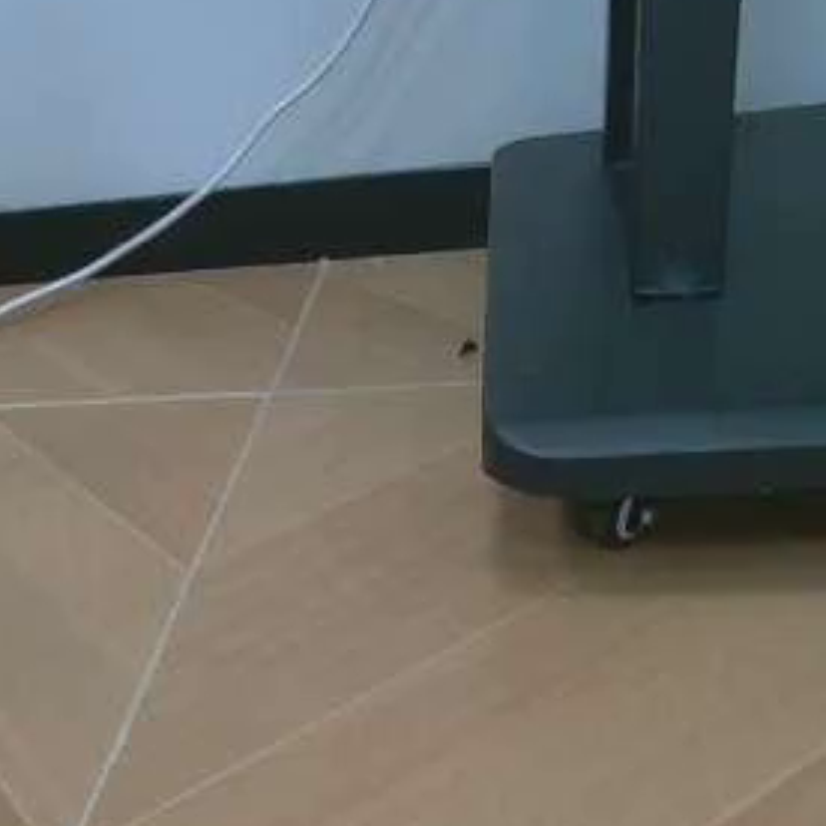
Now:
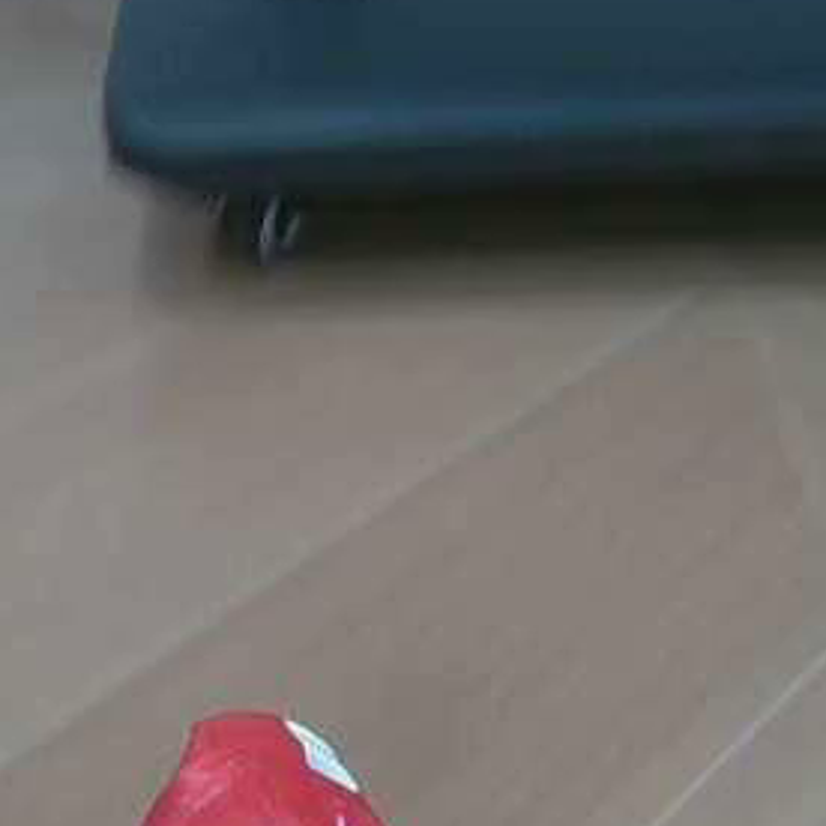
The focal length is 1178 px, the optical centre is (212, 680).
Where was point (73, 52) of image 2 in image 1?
[411, 338]
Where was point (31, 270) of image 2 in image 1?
[394, 549]
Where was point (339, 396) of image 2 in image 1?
[706, 681]
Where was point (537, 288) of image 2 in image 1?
out of view
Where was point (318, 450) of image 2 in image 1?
[691, 736]
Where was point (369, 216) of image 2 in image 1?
[715, 499]
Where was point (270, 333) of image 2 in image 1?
[630, 616]
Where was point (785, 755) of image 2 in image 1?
out of view
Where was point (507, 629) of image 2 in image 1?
out of view
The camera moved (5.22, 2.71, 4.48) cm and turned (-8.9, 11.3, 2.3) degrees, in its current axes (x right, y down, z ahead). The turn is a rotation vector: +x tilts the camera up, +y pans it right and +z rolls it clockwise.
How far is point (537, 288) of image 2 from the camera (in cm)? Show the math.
In image 1: out of view, so can't triangulate
Depth ≈ 48.4 cm
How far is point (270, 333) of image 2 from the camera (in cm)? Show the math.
In image 1: (630, 616)
Lens distortion: small
Corrected for the turn = (630, 616) rotated by (8.9, -11.3, -2.3) degrees = (382, 425)
Disparity in x = 382 - 270 = 112 px
Pixels from centre = 382 - 212 = 170 px
Depth = (focal length × move right - pixels from centre × move ahead) / disparity = (1178 × 5.22 - 170 × 4.48) / 112 = (6149.16 - 761.6) / 112 = 5387.56 / 112 = 48.1 cm
